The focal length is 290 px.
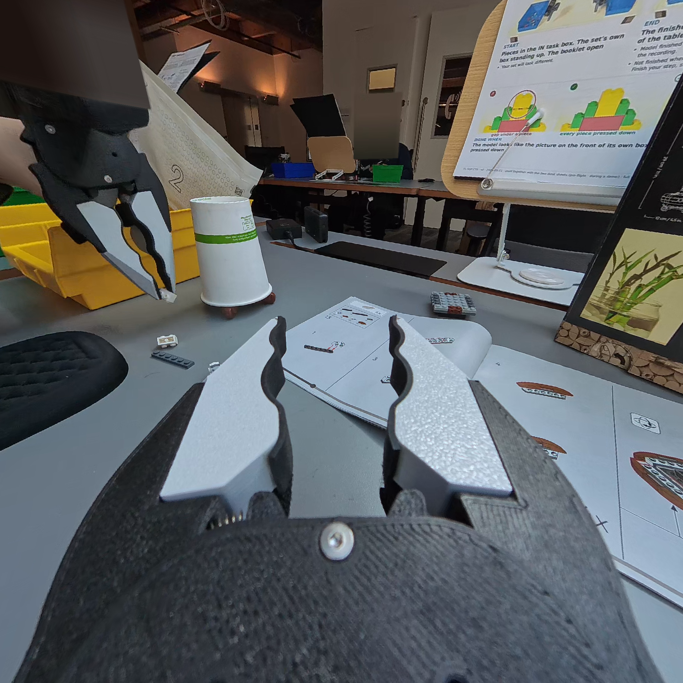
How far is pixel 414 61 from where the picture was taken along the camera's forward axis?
12.324ft

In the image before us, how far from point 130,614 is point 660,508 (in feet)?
0.830

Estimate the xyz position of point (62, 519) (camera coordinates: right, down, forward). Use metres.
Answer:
(-0.153, 0.098, 0.157)

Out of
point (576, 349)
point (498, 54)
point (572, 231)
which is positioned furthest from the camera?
point (572, 231)

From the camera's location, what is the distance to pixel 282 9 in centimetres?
461.8

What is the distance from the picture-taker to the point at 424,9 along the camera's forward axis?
348.2cm

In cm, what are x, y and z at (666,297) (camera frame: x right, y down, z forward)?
(26.8, -3.6, 23.6)

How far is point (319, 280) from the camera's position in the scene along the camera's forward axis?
0.461 metres

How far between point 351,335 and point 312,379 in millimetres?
86

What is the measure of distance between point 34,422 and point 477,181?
52.2cm

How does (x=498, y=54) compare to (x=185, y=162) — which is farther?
(x=185, y=162)

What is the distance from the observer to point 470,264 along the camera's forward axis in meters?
0.520

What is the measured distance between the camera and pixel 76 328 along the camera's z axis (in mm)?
326

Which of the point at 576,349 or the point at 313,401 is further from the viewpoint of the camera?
the point at 576,349

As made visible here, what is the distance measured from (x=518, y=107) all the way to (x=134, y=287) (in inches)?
21.48

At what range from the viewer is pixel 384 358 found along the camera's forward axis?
0.918 feet

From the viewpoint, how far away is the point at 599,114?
315 millimetres
